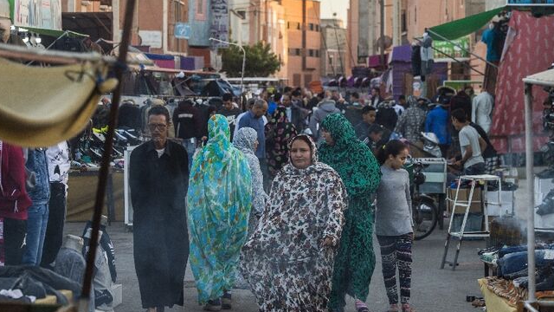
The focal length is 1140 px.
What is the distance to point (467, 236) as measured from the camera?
11.8 m

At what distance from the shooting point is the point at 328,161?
9.74 metres

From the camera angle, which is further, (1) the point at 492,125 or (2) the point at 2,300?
(1) the point at 492,125

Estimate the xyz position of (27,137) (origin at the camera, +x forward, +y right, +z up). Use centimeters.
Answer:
(392, -86, 6)

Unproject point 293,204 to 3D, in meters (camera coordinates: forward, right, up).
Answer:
(8.12, 0.12, -0.35)

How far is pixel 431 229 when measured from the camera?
1470 centimetres

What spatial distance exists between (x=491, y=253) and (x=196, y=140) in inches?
547

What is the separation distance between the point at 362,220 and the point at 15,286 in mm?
3972

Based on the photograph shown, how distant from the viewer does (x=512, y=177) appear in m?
13.4

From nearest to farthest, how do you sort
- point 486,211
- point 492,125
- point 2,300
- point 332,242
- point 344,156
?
point 2,300 < point 332,242 < point 344,156 < point 486,211 < point 492,125

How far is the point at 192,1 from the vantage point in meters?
73.0

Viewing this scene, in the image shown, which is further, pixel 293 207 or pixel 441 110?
pixel 441 110

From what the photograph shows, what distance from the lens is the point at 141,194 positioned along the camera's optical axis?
9.38 meters

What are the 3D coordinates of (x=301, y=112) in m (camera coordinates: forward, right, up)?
(27.26, 0.59, 1.05)

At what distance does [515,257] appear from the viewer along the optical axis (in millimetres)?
7450

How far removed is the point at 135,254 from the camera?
9.37 metres

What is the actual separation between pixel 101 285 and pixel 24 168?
1.19m

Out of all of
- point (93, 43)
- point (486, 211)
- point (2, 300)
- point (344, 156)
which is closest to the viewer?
point (2, 300)

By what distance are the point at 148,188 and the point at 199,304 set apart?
1376mm

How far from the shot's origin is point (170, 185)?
9380mm

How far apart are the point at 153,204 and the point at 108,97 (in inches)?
686

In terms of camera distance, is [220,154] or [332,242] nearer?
[332,242]

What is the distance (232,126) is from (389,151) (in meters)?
13.2
